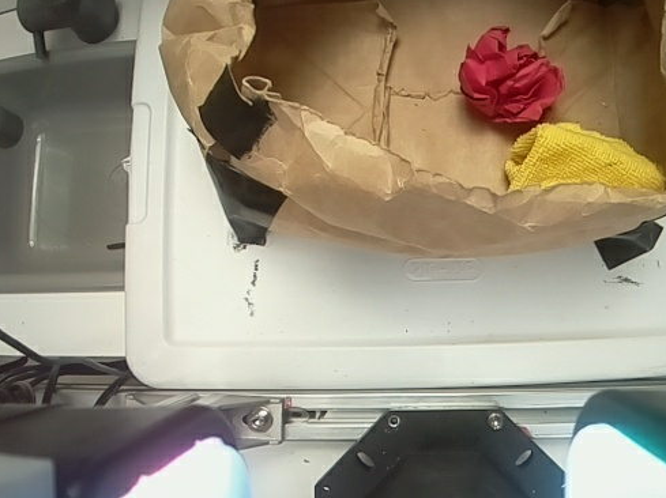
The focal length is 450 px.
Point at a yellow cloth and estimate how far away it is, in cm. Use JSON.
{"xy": [552, 154], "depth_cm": 23.6}
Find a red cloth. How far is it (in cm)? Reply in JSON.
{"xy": [510, 85], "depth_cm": 25.4}
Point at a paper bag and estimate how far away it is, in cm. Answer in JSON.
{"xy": [313, 55], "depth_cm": 28.9}
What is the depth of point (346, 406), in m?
0.272
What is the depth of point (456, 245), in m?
0.189
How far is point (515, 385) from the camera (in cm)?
27.6
